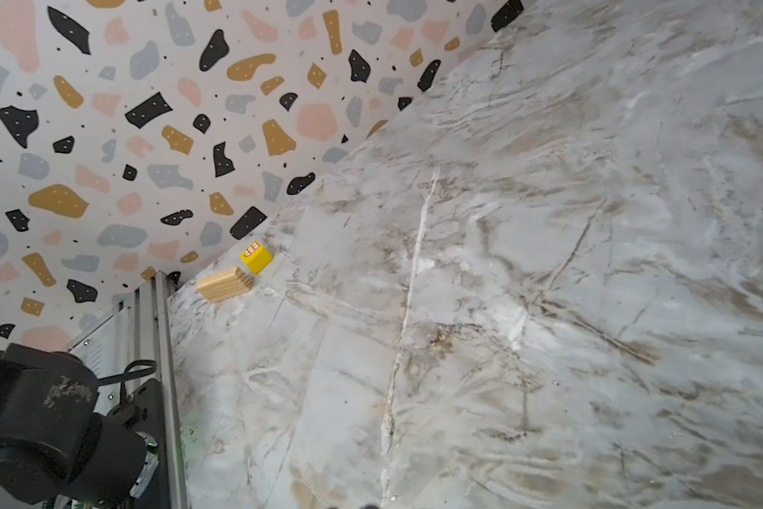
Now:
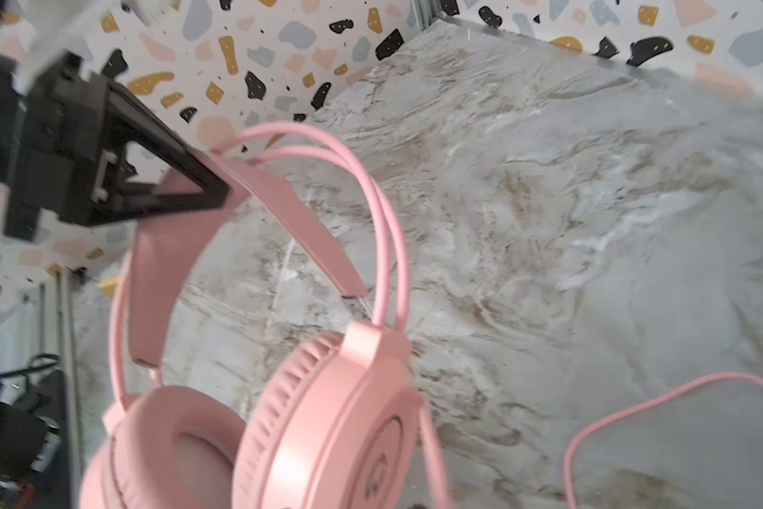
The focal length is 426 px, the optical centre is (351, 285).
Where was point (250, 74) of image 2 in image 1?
[354, 53]
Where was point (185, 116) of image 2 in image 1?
[285, 103]
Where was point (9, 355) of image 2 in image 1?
[105, 363]
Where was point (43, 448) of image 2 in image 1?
[142, 470]
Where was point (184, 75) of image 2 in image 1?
[285, 56]
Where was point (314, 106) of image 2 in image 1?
[421, 87]
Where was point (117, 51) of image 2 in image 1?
[218, 32]
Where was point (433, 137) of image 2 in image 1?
[599, 91]
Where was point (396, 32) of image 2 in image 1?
out of view
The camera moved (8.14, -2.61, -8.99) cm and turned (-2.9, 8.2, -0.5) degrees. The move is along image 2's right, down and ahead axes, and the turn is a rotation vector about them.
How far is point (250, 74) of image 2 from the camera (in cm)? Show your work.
Same point in image 1: (354, 53)
Lens distortion: small, but non-square pixels can throw off triangulation
Estimated depth ≈ 66.7 cm
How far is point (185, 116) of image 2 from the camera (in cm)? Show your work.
Same point in image 1: (285, 103)
Lens distortion: small, but non-square pixels can throw off triangulation
Estimated depth ≈ 65.5 cm
